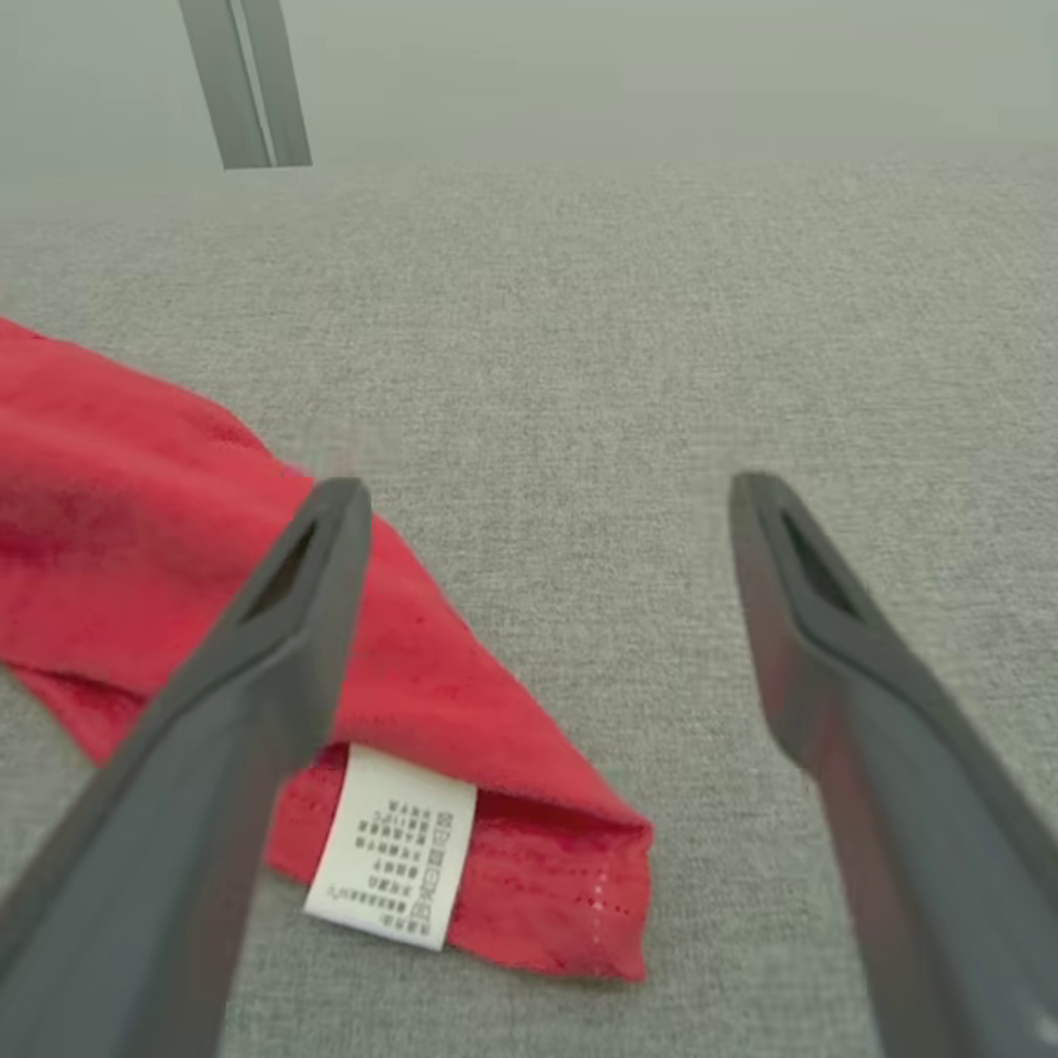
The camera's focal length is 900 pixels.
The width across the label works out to 1.0 inches.
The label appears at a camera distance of 6.3 inches.
